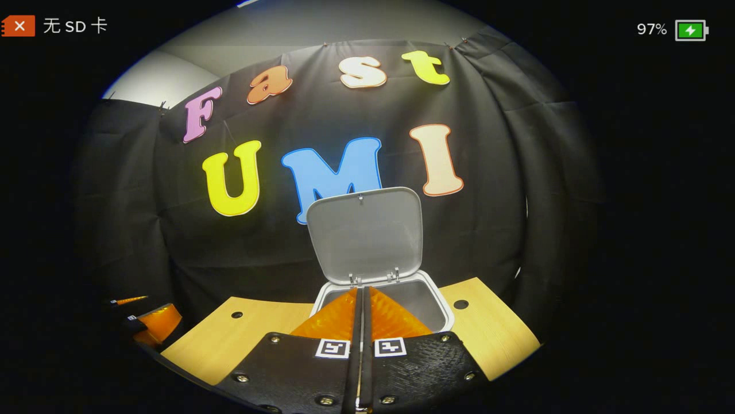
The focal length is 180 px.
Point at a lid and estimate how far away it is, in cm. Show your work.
Location: (366, 227)
Endpoints: (313, 245), (422, 228)
Size in pixels = sqrt((422 - 313)^2 + (245 - 228)^2) = 110 px
Physical size: about 19.3 cm
Depth = focal length * physical size / size in pixels = 180 * 19.3 / 110 = 31.6 cm
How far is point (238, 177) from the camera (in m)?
0.543
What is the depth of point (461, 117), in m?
0.545
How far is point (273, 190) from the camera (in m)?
0.568
